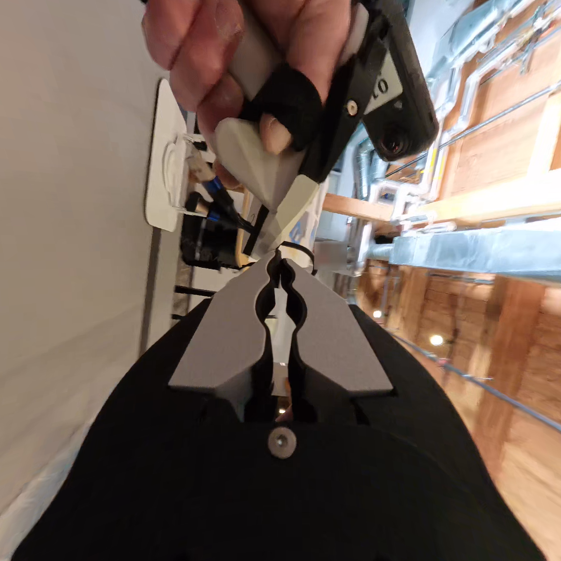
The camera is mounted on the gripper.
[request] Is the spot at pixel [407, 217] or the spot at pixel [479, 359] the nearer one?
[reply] spot at pixel [479, 359]
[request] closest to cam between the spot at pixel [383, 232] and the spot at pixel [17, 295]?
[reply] spot at pixel [17, 295]
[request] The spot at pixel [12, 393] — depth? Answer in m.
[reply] 0.19
